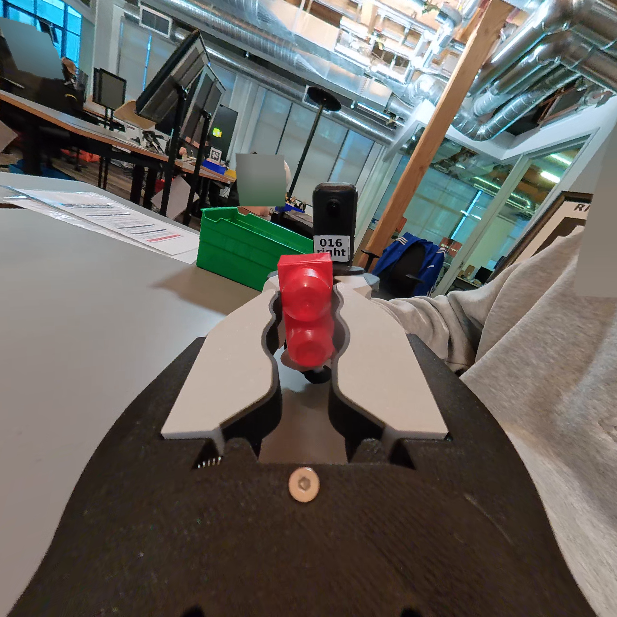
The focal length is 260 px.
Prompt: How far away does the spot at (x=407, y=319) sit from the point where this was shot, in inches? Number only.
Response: 15.7

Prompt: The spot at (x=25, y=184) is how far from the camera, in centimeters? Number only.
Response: 49.4

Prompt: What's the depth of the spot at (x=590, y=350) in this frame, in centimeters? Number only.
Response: 22.9

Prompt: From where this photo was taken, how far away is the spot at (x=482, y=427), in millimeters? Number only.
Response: 64

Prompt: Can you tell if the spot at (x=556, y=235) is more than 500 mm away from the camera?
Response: Yes

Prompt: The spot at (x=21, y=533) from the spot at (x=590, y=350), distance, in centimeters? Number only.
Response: 40.4

